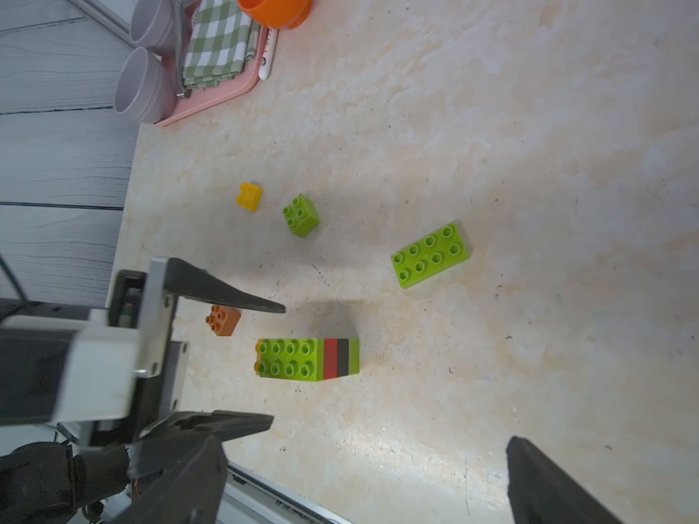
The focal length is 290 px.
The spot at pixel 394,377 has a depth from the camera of 26.1 centimetres.
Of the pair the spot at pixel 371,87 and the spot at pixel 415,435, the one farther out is the spot at pixel 371,87.
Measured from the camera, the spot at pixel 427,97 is 29.6 centimetres away.
